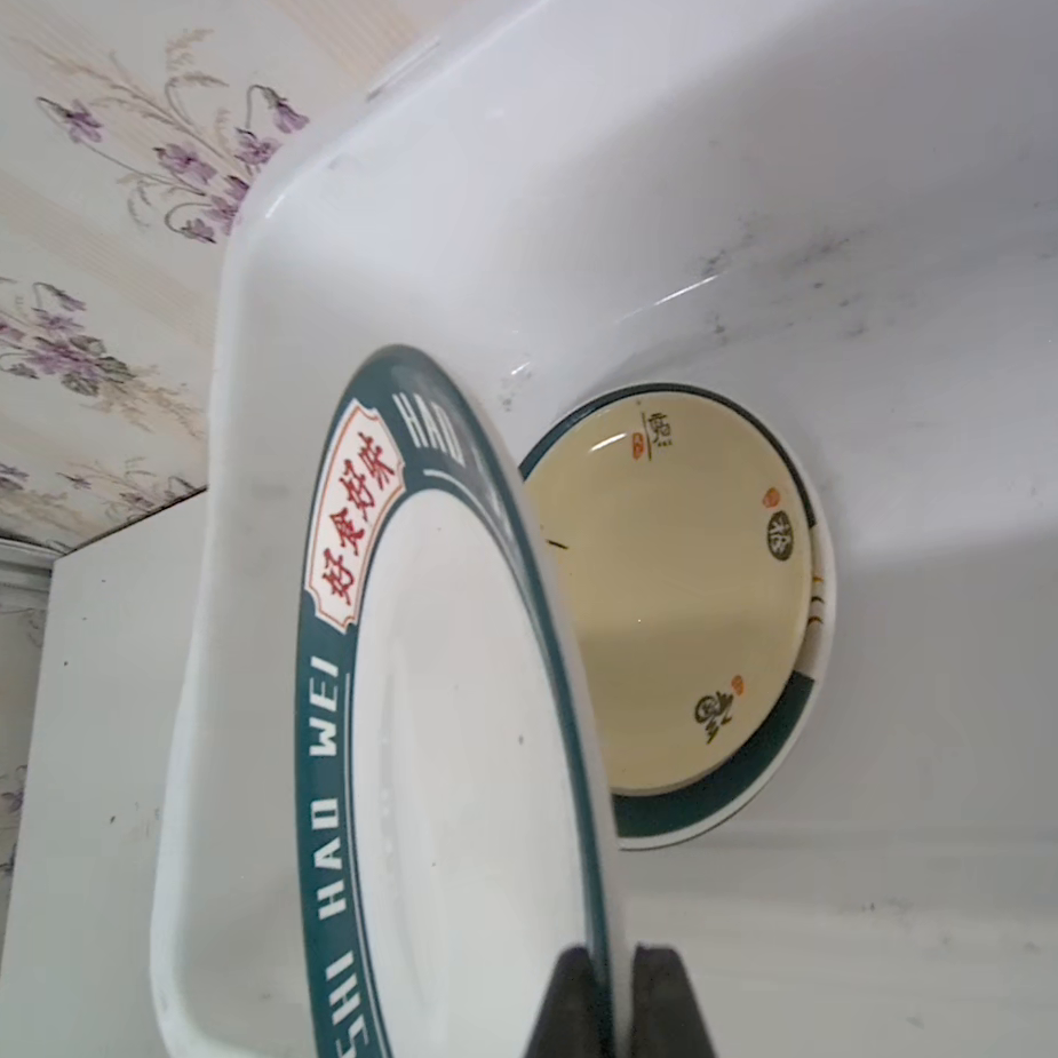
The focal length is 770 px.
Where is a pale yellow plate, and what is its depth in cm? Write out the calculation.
Pixel: (667, 494)
Edges: (635, 393), (736, 748)
Size in pixels = √((736 − 635)² + (748 − 393)²) = 369 px
Actual size ≈ 14.4 cm
Distance from the camera = focal length × actual size / size in pixels = 770 × 14.4 / 369 = 30.0 cm
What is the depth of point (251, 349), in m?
0.31
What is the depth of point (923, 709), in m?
0.27
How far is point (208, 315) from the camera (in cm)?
46.4
